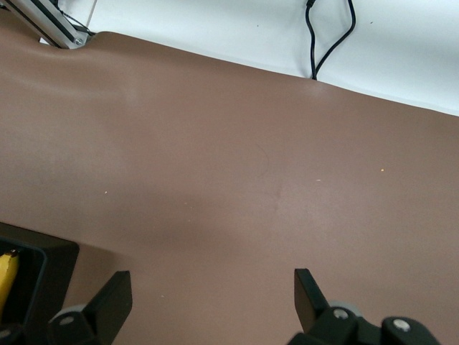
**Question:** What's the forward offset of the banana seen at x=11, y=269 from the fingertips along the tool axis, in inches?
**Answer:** Looks like 10.5in.

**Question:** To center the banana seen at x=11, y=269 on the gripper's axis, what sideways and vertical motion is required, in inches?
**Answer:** Shift 13.3in to the left and 4.9in down.

